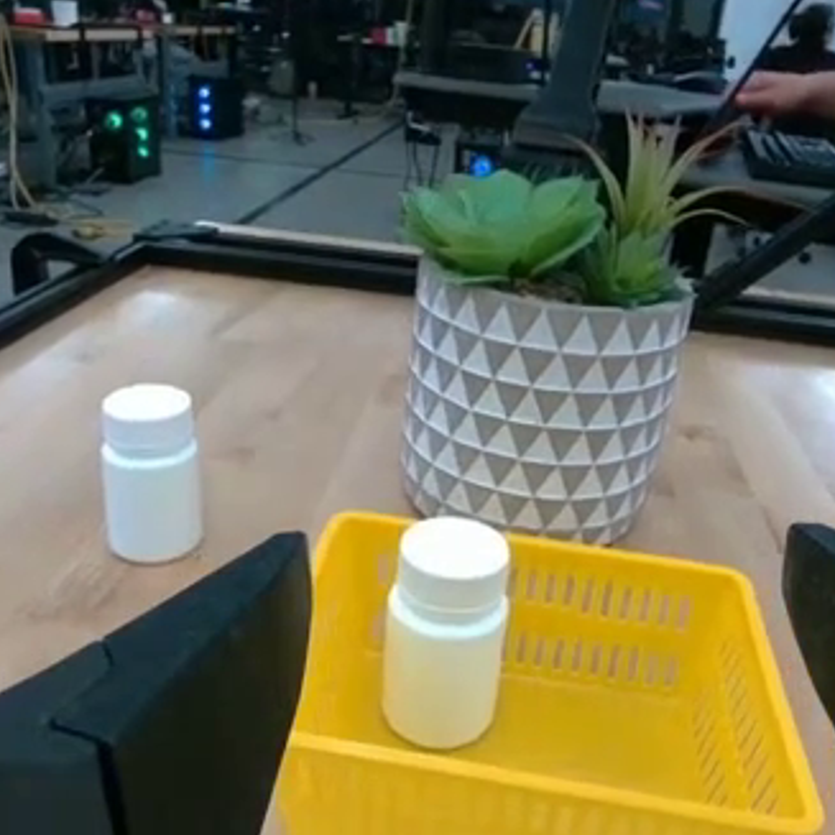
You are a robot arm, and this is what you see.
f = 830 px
Which sits nearest the claw tips: the bright yellow shallow plastic basket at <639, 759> or the bottle at <445, 603>? the bottle
